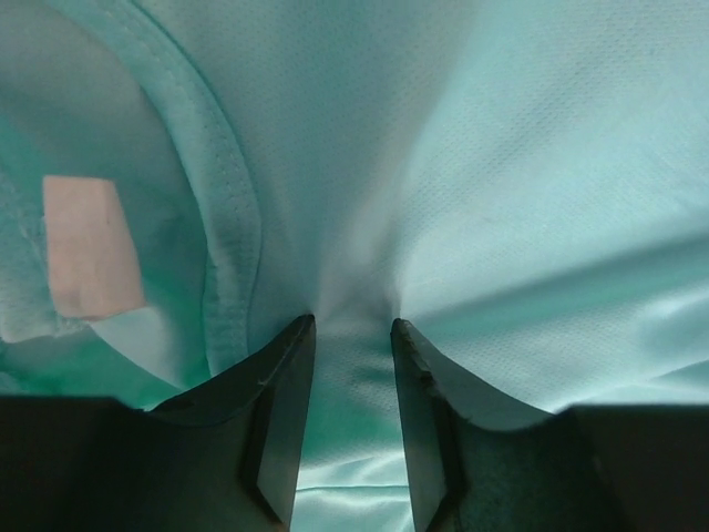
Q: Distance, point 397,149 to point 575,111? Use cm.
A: 5.1 cm
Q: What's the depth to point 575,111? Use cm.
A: 11.7 cm
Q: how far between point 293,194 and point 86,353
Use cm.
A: 9.0 cm
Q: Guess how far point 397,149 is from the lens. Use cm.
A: 11.5 cm
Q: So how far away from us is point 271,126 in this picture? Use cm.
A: 10.8 cm
